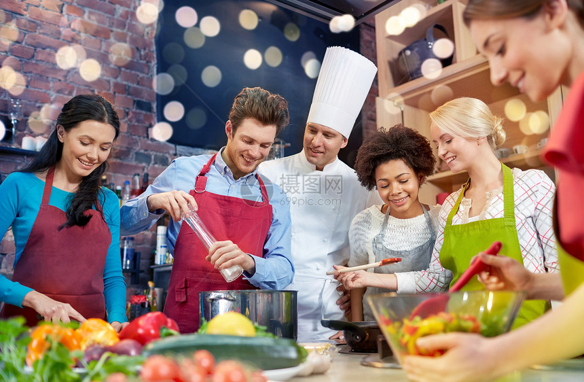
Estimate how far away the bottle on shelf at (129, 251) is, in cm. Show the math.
Opposite edges: (128, 236), (128, 269)
Physical size: about 22.6 cm
Size in the image = 269 - 236 = 33 px
Focal length: about 480 px
Distance = focal length * physical size / size in the image = 480 * 22.6 / 33 = 328.7 cm
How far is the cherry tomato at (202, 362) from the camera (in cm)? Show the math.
Opposite edges: (194, 352), (213, 369)
Physical size: about 2.8 cm
Size in the image = sqrt((213 - 194)^2 + (369 - 352)^2) = 25 px
Distance = focal length * physical size / size in the image = 480 * 2.8 / 25 = 53.8 cm
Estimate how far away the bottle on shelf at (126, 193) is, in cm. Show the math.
Opposite edges: (125, 180), (125, 203)
Physical size: about 15.3 cm
Size in the image = 203 - 180 = 23 px
Distance = focal length * physical size / size in the image = 480 * 15.3 / 23 = 319.3 cm
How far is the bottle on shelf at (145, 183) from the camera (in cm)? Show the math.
Opposite edges: (146, 172), (144, 191)
Physical size: about 13.4 cm
Size in the image = sqrt((146 - 144)^2 + (191 - 172)^2) = 19 px
Distance = focal length * physical size / size in the image = 480 * 13.4 / 19 = 338.5 cm
